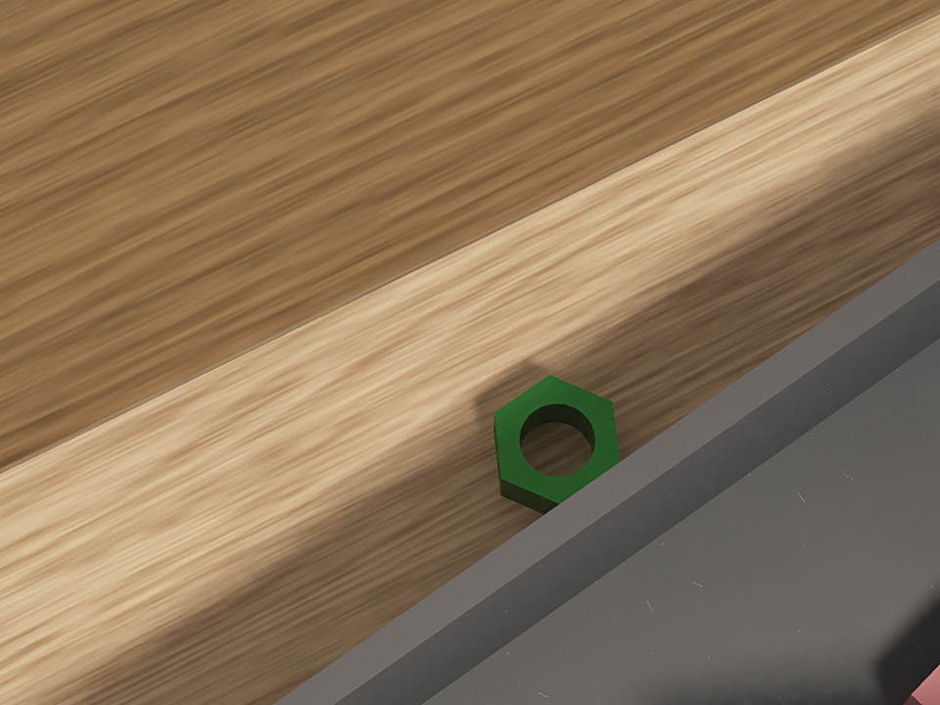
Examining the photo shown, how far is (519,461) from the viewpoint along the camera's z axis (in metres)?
0.743

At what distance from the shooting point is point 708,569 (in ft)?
2.454

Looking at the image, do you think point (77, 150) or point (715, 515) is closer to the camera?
point (715, 515)

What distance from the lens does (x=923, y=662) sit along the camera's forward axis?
740 mm

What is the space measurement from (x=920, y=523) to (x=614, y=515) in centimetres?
10.9

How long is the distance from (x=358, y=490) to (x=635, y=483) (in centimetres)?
10.5

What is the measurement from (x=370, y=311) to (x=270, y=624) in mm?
92

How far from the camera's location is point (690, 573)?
74.7cm

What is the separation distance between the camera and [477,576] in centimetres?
67.3

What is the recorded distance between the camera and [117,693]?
739mm

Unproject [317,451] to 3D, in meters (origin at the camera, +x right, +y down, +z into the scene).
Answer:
(-0.042, 0.027, 0.761)

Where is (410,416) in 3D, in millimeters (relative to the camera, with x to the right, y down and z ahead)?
(-16, 18, 764)

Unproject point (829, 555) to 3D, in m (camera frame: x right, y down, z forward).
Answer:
(0.097, 0.055, 0.749)

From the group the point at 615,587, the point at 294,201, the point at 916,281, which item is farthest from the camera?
the point at 294,201

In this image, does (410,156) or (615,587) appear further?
(410,156)

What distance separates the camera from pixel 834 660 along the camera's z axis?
0.740 metres

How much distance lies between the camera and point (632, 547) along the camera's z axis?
2.424 feet

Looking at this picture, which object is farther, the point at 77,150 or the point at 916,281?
the point at 77,150

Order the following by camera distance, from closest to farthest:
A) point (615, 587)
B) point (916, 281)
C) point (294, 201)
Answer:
1. point (916, 281)
2. point (615, 587)
3. point (294, 201)

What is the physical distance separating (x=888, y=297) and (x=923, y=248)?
0.089 m

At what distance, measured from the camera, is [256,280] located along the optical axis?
63.52 inches

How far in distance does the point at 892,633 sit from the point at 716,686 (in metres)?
0.050

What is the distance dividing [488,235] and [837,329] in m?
0.126
